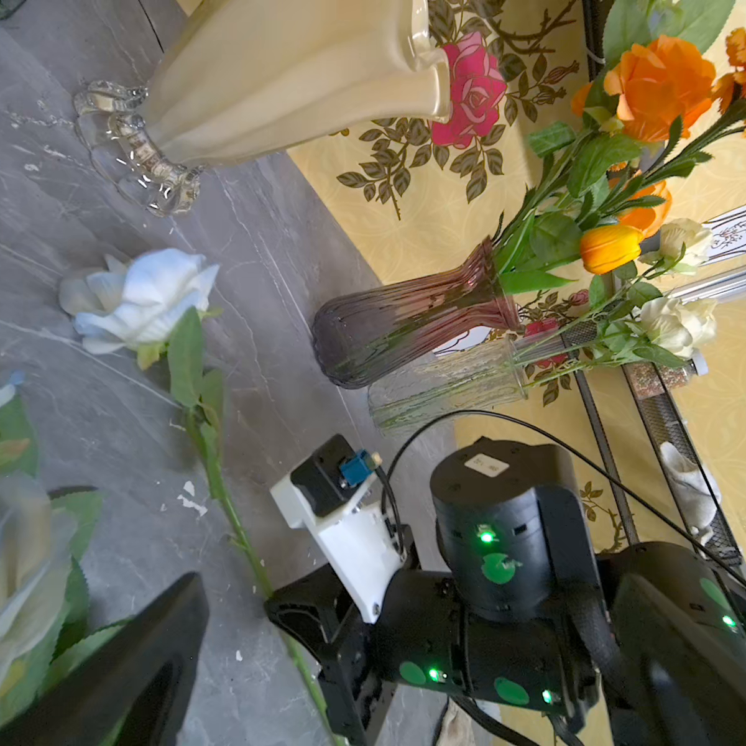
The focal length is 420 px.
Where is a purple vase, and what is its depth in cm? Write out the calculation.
Pixel: (378, 327)
Endpoints: (316, 356), (499, 285)
Span in the image = √((499 − 316)² + (356 − 285)²) = 196 px
Real span ≈ 21.1 cm
Distance = focal length × real span ÷ span in the image = 420 × 21.1 ÷ 196 = 45.2 cm
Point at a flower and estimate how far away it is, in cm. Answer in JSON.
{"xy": [477, 84], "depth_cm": 53.2}
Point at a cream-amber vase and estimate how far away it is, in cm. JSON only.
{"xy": [274, 71], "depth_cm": 24.0}
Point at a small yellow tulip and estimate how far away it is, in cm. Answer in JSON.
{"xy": [610, 244], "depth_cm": 32.5}
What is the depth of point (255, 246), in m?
0.423
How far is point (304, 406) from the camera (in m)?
0.419
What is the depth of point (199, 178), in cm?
37.3
